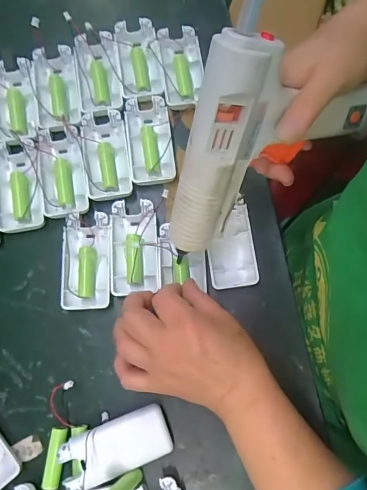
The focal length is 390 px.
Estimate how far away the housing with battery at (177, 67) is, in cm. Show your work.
Endpoints: (167, 28), (178, 109)
True size ≈ 8.9 cm
Size in pixels = √((178 - 167)² + (109 - 28)²) = 82 px
Distance = focal length · true size / size in pixels = 390 · 8.9 / 82 = 42.3 cm
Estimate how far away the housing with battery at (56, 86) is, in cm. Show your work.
Endpoints: (43, 47), (52, 128)
True size ≈ 8.6 cm
Size in pixels = √((52 - 43)² + (128 - 47)²) = 81 px
Distance = focal length · true size / size in pixels = 390 · 8.6 / 81 = 41.4 cm
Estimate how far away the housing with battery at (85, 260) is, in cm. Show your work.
Endpoints: (95, 211), (94, 310)
True size ≈ 9.6 cm
Size in pixels = √((95 - 94)² + (310 - 211)²) = 99 px
Distance = focal length · true size / size in pixels = 390 · 9.6 / 99 = 37.8 cm
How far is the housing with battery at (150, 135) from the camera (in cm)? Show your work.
Endpoints: (143, 98), (154, 184)
True size ≈ 9.1 cm
Size in pixels = √((154 - 143)² + (184 - 98)²) = 87 px
Distance = focal length · true size / size in pixels = 390 · 9.1 / 87 = 40.8 cm
